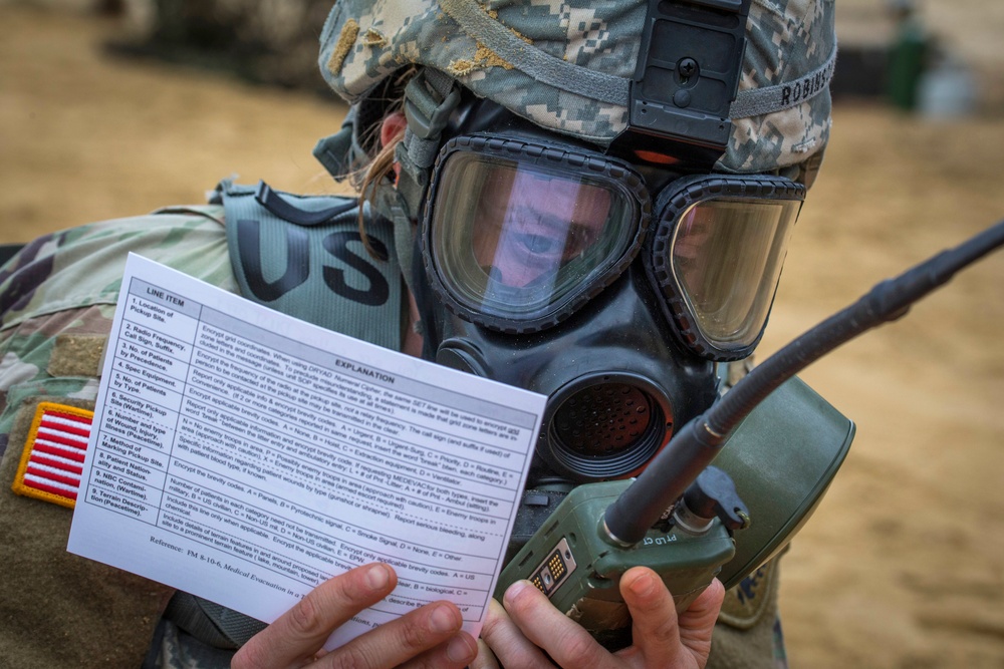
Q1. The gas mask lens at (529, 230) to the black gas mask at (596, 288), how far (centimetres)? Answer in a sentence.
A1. I get 4.1cm.

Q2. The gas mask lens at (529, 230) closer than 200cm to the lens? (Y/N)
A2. Y

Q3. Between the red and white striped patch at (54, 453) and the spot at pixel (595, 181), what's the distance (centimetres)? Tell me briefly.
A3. Somewhere around 27.3cm.

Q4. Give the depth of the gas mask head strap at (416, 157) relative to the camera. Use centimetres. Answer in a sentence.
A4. It's 75.5cm away.

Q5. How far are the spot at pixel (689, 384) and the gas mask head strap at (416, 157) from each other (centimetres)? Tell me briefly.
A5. Roughly 17.2cm in a straight line.

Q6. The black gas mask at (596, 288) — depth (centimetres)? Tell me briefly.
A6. Looks like 71.1cm.

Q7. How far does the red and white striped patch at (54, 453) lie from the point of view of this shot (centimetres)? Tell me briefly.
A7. Approximately 69.8cm.

